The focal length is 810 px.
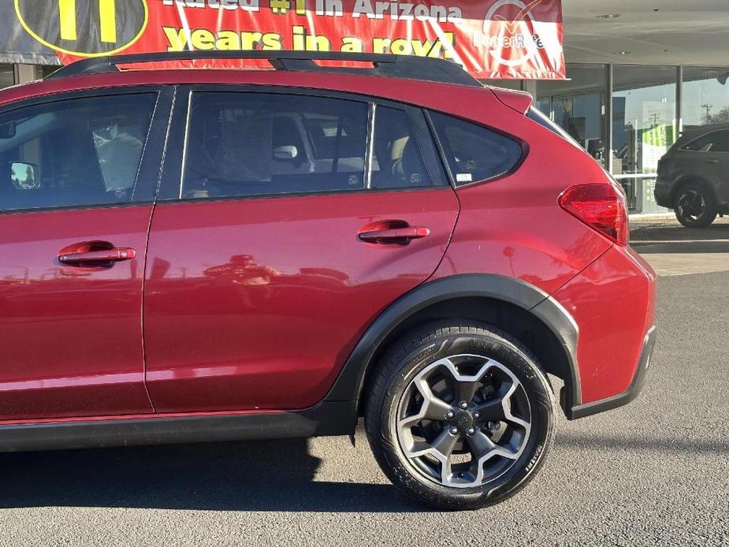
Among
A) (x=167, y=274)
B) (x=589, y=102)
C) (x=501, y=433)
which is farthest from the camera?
(x=589, y=102)

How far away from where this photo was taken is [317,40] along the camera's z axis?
8.86 m

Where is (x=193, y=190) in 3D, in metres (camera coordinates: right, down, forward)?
(-0.67, -0.32, 3.15)

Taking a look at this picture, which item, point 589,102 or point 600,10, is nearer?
point 600,10

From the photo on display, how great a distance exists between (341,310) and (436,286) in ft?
1.22

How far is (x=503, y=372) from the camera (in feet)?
10.4

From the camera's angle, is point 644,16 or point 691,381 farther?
point 644,16

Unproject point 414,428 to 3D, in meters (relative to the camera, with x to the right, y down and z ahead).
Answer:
(0.20, 0.64, 3.32)

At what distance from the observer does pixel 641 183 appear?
16.6 m

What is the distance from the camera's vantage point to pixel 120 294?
2998 mm

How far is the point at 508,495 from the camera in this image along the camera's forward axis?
326cm

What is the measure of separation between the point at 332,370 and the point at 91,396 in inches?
36.3

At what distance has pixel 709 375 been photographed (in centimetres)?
512

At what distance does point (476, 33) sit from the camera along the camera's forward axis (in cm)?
962

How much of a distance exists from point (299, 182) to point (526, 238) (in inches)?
36.2

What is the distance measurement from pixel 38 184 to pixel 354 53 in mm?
1417

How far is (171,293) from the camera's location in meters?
3.02

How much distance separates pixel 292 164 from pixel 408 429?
45.2 inches

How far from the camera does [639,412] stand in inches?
175

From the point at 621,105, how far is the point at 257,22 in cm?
1032

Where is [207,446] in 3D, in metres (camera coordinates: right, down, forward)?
(-0.79, 0.87, 4.07)

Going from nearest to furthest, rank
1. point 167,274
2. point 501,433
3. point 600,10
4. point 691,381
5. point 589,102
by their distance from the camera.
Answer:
point 167,274 < point 501,433 < point 691,381 < point 600,10 < point 589,102
